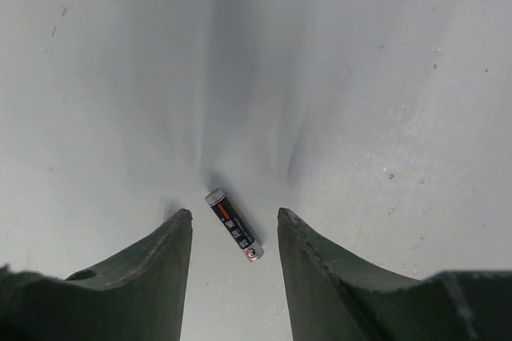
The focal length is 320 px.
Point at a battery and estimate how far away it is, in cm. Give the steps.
Location: (216, 199)
Opposite edges: (211, 192), (258, 257)
Span in pixels = √((258 − 211)² + (257 − 192)²) = 80 px
Actual span ≈ 4.4 cm
Depth = focal length × actual span ÷ span in pixels = 320 × 4.4 ÷ 80 = 17.6 cm
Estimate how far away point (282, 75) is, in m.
0.14
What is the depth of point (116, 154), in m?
0.17
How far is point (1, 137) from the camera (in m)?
0.18
